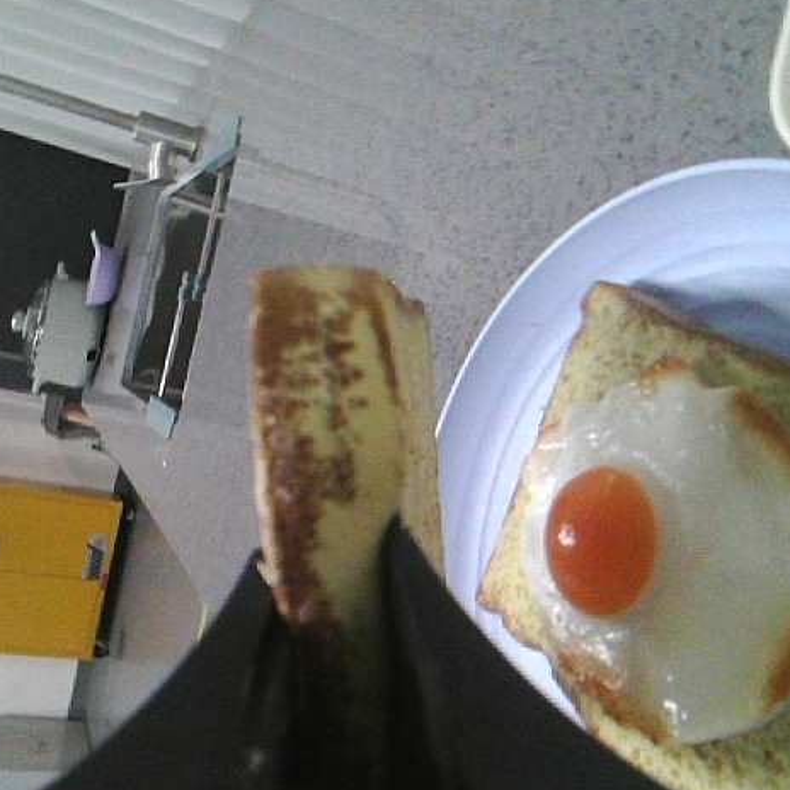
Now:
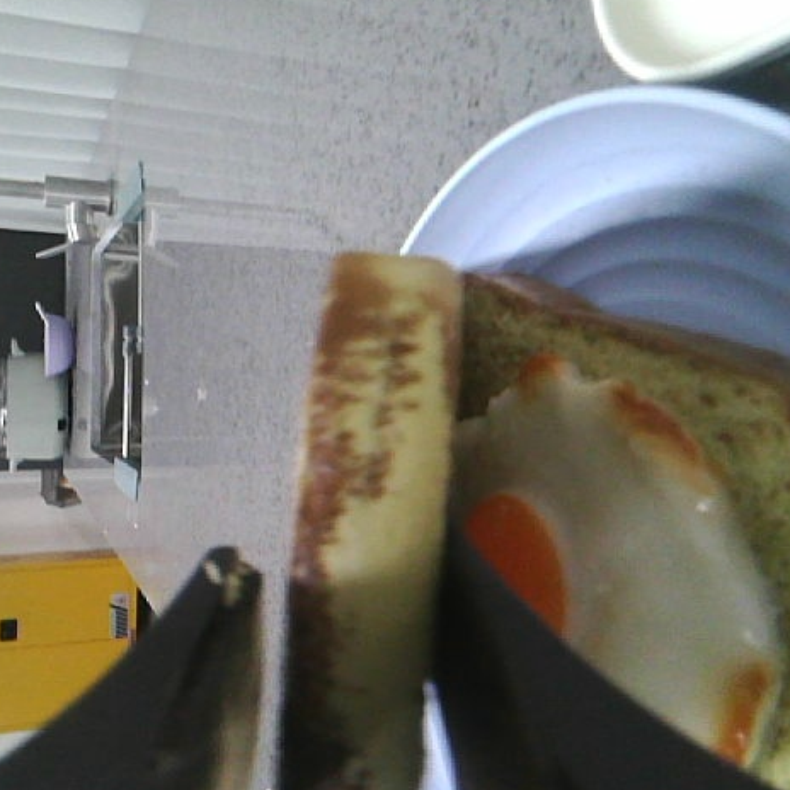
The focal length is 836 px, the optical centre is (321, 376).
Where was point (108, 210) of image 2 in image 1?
[191, 156]
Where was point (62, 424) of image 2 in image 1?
[91, 355]
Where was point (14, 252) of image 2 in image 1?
[79, 177]
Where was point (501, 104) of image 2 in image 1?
[653, 145]
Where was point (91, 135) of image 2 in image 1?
[184, 78]
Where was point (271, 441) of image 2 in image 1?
hidden
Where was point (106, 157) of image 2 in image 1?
[196, 103]
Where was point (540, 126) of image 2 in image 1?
[712, 172]
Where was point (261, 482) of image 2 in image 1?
hidden
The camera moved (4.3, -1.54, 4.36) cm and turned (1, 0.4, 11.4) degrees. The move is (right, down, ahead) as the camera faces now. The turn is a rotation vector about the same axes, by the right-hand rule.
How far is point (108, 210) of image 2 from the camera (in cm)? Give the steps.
Match in image 1: (191, 156)
Lens distortion: small
Without the rotation = (191, 156) rotated by (-1, -0.4, -11.4) degrees = (146, 202)
Disparity in x = 146 - 108 = 38 px
Pixels from centre = 146 - 321 = -175 px
Depth = (focal length * move right - pixels from centre * move ahead) / disparity = (836 * 4.3 - (-175) * 4.36) / 38 = (3594.8 - (-763)) / 38 = 4357.8 / 38 = 114.7 cm
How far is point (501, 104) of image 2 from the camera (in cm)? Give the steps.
Match in image 1: (653, 145)
Lens distortion: small
Without the rotation = (653, 145) rotated by (-1, -0.4, -11.4) degrees = (594, 101)
Disparity in x = 594 - 501 = 93 px
Pixels from centre = 594 - 321 = 273 px
Depth = (focal length * move right - pixels from centre * move ahead) / disparity = (836 * 4.3 - 273 * 4.36) / 93 = (3594.8 - 1190.28) / 93 = 2404.52 / 93 = 25.9 cm
